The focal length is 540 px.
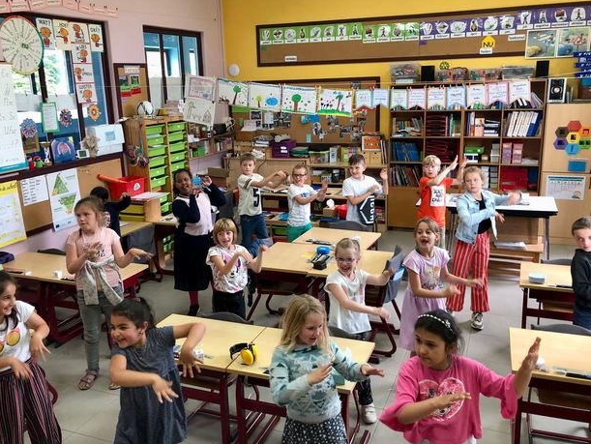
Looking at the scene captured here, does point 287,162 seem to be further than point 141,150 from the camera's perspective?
Yes

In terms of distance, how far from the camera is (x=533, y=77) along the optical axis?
754 cm

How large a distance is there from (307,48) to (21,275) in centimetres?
572

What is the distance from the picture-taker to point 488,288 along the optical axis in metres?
6.25

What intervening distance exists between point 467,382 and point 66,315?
485cm

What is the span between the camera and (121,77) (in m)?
6.81

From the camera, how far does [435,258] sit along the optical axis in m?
3.86

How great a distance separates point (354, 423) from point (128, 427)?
1732 millimetres

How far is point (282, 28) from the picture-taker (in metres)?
8.80

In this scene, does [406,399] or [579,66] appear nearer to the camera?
[406,399]

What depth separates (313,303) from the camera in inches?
96.2

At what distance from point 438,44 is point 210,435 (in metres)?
6.47

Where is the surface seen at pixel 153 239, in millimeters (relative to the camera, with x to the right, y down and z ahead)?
(-1762, 215, 6662)

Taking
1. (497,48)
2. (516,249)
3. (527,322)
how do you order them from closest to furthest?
(527,322)
(516,249)
(497,48)

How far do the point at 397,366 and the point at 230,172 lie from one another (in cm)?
507

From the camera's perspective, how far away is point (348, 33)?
8433mm

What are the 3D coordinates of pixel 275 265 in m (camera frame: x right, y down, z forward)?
(-0.19, 0.39, 4.90)

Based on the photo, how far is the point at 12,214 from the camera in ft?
17.5

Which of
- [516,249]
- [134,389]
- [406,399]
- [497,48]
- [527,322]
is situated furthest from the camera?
[497,48]

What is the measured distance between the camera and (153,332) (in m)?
2.65

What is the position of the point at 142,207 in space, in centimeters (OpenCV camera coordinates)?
(-190, -18, 669)

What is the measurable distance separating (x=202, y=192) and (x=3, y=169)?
1914mm
